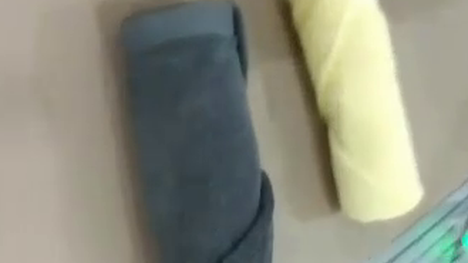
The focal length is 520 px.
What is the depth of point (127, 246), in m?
0.352
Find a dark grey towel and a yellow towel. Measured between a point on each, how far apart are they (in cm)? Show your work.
Dark grey towel: at (208, 196), depth: about 31.8 cm
Yellow towel: at (337, 16), depth: about 42.5 cm
Difference across the image: about 17.4 cm
Depth difference = 42.5 - 31.8 = 10.7 cm
Total distance = sqrt(difference across the image^2 + depth difference^2) = sqrt(17.4^2 + 10.7^2) = 20.4 cm
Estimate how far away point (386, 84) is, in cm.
43.8
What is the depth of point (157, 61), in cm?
31.3
